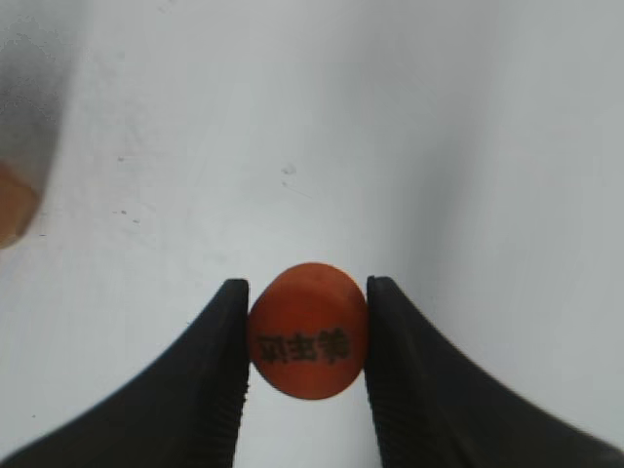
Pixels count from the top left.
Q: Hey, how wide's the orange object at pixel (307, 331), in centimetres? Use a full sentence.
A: The orange object at pixel (307, 331) measures 3 centimetres across.
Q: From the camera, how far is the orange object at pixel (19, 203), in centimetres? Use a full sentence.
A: The orange object at pixel (19, 203) is at a depth of 30 centimetres.
